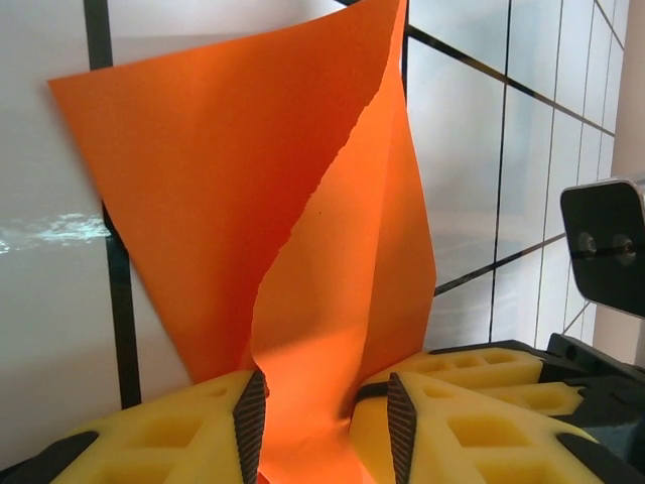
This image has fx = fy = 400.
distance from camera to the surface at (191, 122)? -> Approx. 8.2 centimetres.
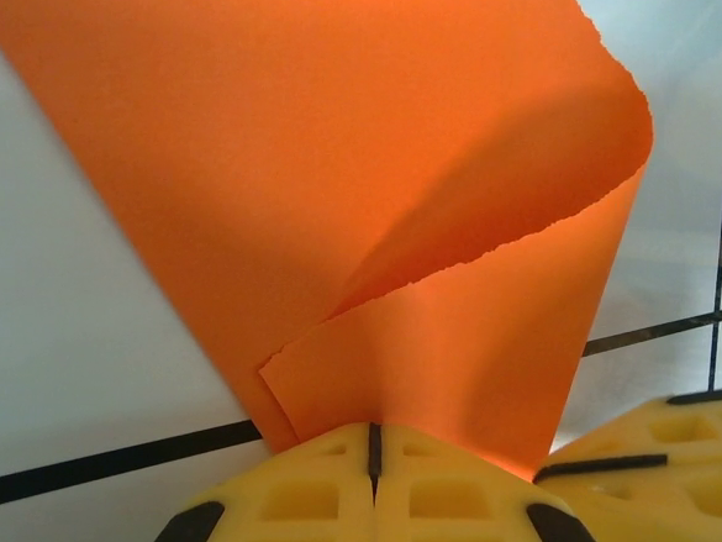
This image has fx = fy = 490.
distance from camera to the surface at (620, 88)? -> Approx. 12.0 centimetres.
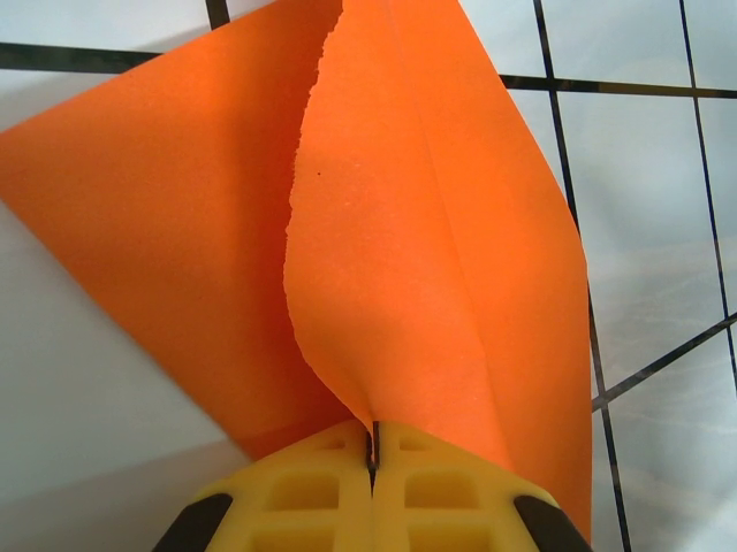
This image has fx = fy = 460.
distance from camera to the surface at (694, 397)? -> Approx. 17.8 centimetres.
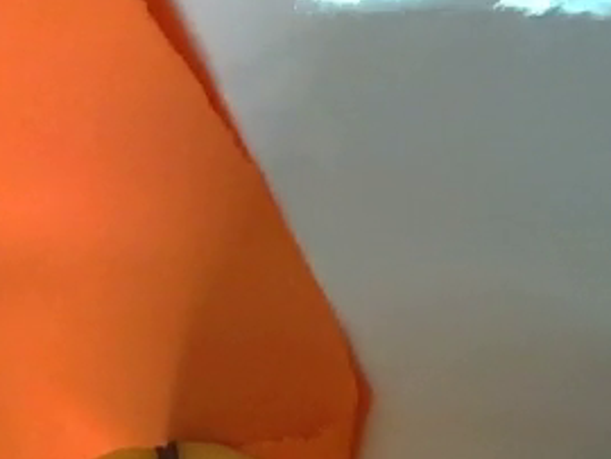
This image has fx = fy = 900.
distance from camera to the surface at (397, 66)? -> Approx. 6.8 centimetres.
